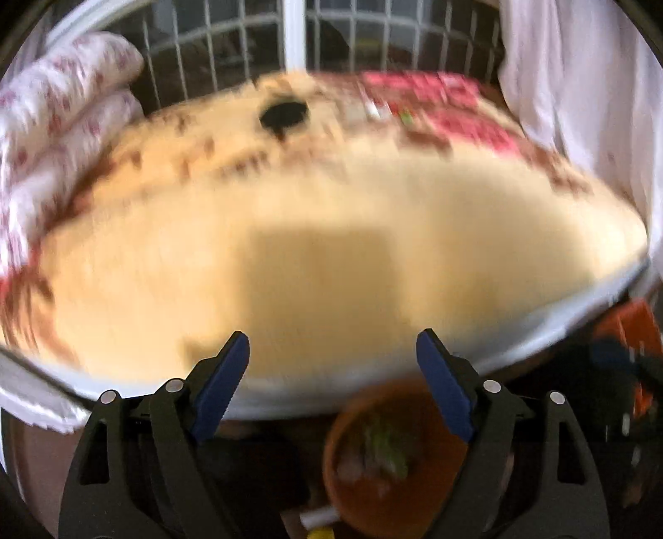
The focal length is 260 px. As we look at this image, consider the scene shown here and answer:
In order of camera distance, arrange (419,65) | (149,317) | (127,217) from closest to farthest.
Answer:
(149,317)
(127,217)
(419,65)

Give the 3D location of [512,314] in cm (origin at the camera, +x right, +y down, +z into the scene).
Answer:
(12.7, 3.2, 14.7)

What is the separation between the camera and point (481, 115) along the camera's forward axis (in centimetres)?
46.3

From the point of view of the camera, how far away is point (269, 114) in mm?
299

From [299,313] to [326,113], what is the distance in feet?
1.208

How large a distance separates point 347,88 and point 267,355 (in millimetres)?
598

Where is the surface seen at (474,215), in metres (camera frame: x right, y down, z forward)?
(0.113, -0.042, 0.177)

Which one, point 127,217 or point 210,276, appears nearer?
point 210,276

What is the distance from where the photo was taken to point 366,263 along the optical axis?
0.150m

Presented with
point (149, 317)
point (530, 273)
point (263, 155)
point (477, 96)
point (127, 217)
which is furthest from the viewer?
point (477, 96)

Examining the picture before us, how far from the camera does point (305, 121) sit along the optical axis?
0.346m

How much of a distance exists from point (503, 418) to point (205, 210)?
22.3 cm

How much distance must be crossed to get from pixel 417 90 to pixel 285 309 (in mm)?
668

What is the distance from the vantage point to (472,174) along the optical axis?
0.250 m

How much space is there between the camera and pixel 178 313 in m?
0.133

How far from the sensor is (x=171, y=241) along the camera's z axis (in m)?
0.163

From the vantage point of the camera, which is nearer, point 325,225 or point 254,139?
point 325,225

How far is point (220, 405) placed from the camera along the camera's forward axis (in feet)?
0.257

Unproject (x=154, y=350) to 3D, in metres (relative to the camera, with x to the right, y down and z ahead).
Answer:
(-0.106, 0.049, 0.122)

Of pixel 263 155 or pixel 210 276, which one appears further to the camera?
pixel 263 155

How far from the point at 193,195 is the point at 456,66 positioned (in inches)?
38.44

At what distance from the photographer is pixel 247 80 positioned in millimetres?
623

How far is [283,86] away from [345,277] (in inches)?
22.85
